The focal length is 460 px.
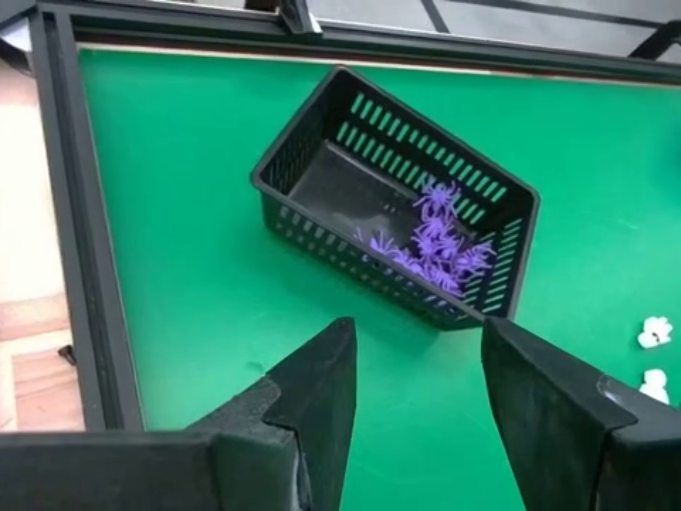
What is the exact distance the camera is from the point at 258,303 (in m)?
0.245

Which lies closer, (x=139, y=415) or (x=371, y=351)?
(x=139, y=415)

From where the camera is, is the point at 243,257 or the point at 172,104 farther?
the point at 172,104

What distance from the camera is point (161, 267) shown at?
0.773ft

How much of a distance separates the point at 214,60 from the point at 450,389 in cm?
25.8

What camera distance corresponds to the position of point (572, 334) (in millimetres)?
319

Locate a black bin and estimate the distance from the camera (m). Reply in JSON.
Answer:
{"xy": [395, 199], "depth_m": 0.311}

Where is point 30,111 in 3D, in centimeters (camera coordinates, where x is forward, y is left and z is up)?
(24.3, 15.5, 7.2)

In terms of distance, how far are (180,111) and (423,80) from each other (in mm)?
207

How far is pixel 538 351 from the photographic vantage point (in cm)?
8.3

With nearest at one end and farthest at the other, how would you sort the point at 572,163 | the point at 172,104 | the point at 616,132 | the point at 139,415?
the point at 139,415 → the point at 172,104 → the point at 572,163 → the point at 616,132

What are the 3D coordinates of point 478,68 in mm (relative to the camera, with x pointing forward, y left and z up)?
(423, -130, 175)

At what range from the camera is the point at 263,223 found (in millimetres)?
268

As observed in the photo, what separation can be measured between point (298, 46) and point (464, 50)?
163 mm

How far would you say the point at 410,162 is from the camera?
11.80 inches

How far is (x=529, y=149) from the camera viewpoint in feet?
1.314

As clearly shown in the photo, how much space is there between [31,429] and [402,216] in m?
0.222

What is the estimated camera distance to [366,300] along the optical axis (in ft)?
0.883
